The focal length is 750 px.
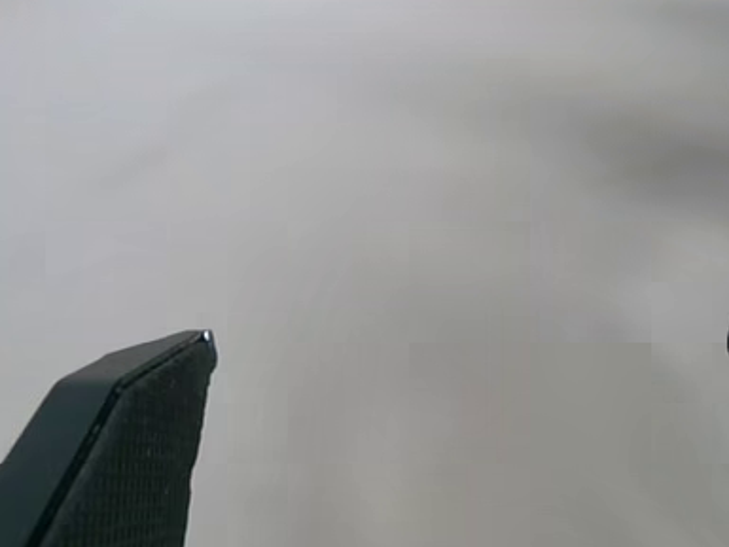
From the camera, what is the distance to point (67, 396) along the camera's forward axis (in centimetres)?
7.6

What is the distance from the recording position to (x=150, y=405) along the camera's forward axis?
0.080 metres

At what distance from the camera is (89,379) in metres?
0.079

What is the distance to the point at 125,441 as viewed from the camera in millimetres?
73

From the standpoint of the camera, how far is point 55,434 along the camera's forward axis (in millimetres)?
70

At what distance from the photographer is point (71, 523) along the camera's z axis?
0.204 ft

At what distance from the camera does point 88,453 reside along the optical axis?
0.222 ft

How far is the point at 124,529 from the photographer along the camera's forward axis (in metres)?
0.071
